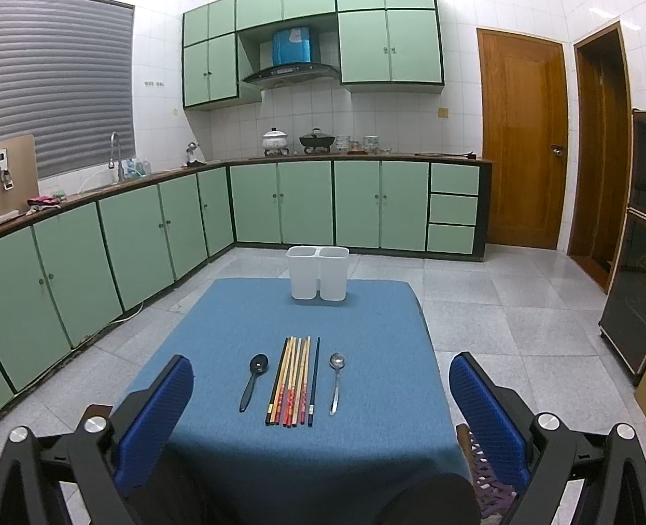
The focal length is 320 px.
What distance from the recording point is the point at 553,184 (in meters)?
2.37

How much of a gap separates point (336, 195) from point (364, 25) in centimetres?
142.7

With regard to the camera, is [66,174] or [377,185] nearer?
[66,174]

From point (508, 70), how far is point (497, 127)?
1.894 ft

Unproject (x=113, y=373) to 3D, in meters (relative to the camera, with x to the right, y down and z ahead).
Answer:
(-0.997, 0.527, 1.213)

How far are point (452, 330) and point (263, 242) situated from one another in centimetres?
183.7

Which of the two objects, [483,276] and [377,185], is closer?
[483,276]

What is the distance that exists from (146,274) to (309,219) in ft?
4.47

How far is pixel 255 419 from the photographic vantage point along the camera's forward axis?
18.03 inches

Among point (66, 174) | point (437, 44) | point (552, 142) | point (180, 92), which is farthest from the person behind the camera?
point (180, 92)

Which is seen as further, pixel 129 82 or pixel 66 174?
pixel 129 82

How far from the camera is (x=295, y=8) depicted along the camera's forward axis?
2.02 metres

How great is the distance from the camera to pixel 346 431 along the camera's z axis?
0.43 meters

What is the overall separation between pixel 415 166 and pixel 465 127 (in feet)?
2.64

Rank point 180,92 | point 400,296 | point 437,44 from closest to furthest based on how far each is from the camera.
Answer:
point 400,296 → point 437,44 → point 180,92

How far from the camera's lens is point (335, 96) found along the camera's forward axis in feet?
8.75

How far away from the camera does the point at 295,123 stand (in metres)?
2.86

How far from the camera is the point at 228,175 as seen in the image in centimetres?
265.6

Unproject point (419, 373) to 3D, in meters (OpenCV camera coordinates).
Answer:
(0.179, 0.206, 0.549)

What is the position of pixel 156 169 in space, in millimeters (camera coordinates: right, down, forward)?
(-1456, -811, 2431)

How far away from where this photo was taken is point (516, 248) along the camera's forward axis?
102.76 inches

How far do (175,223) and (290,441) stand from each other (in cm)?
198.3

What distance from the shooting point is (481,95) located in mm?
2297
